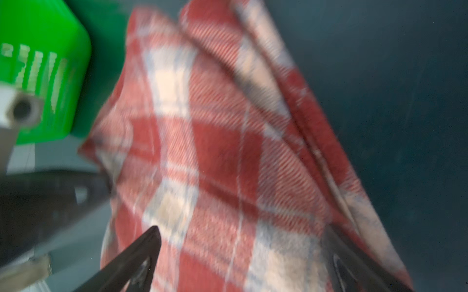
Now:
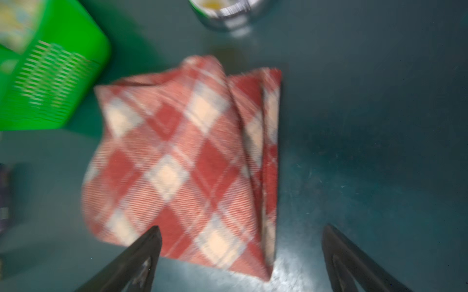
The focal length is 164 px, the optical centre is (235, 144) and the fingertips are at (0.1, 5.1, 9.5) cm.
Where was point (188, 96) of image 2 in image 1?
[147, 86]
